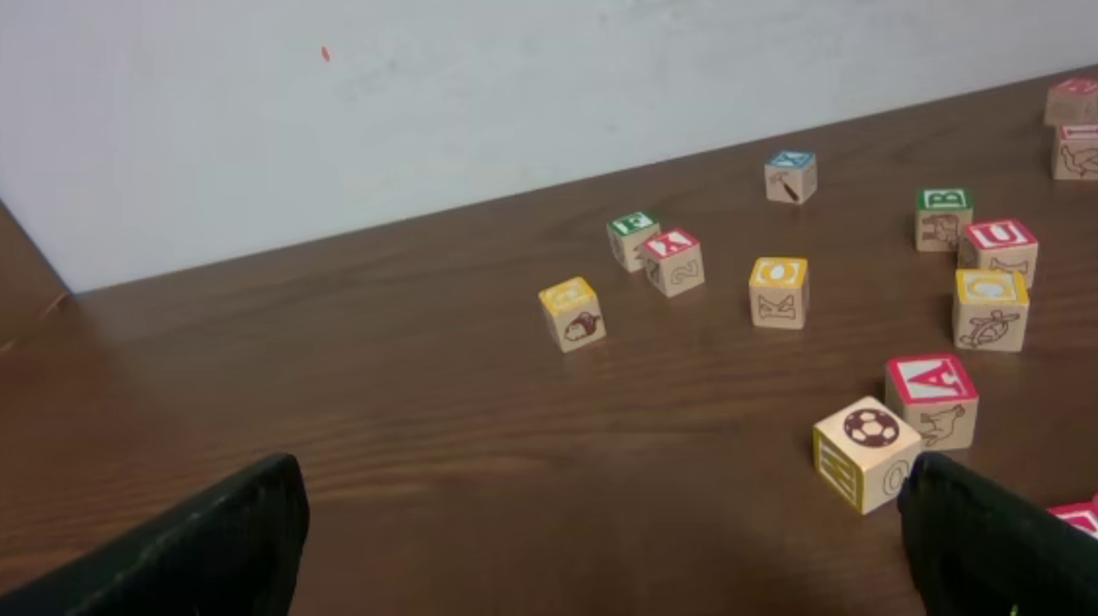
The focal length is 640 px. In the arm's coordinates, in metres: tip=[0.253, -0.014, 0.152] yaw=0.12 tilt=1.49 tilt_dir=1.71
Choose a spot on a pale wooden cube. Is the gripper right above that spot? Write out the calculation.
Pale wooden cube: at (993, 301)
Going straight down, the gripper lands: below the image
Offset right in the image ≈ 0.171 m
Offset up in the image ≈ 0.192 m
Image right, in the arm's axes = (cos(yaw), sin(yaw)) = (cos(0.12), sin(0.12)) = (0.993, 0.120)
Image up, in the arm's axes = (-sin(yaw), cos(yaw)) = (-0.120, 0.993)
Move = offset right × image right + offset up × image up = 0.171 × (0.993, 0.120) + 0.192 × (-0.120, 0.993) = (0.147, 0.211) m
Goal = tip + move = (0.253, -0.014) + (0.147, 0.211) = (0.400, 0.197) m
Length of the move = √(0.147² + 0.211²) = 0.257 m
Lined up (within 0.02 m)? 0.257 ≥ 0.02, so no
